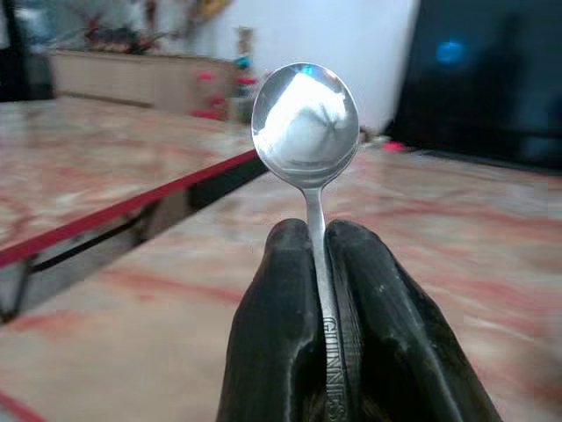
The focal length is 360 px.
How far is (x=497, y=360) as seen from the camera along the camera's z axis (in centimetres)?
24.5

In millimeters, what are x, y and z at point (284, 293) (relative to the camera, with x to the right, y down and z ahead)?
(1, 16, 64)

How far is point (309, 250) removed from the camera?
8.0cm

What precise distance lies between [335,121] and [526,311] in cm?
28.2

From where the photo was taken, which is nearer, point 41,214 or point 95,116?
point 41,214

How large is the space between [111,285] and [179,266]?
60mm

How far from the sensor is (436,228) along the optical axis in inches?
17.87

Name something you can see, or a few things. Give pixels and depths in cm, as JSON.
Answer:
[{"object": "spoon", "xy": [305, 114], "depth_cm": 12.9}]

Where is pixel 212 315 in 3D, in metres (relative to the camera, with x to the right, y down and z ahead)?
(-0.052, 0.083, 0.271)

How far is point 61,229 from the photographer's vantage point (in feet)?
1.261

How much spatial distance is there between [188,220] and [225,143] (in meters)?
0.427

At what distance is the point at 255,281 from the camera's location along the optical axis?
0.072m

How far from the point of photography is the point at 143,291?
29.3 cm

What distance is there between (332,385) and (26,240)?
0.390 meters

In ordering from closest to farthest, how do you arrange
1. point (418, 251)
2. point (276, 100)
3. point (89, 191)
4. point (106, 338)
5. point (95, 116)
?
point (276, 100) < point (106, 338) < point (418, 251) < point (89, 191) < point (95, 116)

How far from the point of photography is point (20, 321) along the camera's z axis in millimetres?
250

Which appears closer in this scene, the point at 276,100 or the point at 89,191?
the point at 276,100

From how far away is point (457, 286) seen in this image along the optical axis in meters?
0.330
